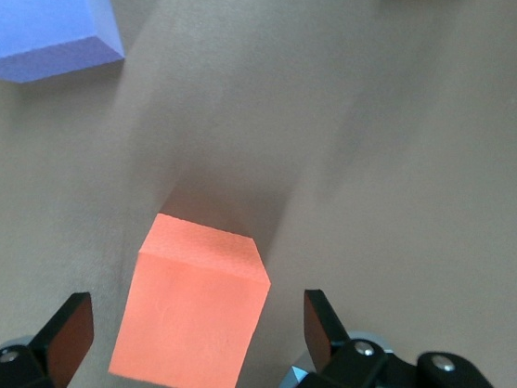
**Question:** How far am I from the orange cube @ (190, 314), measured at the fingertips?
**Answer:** 0.8 centimeters

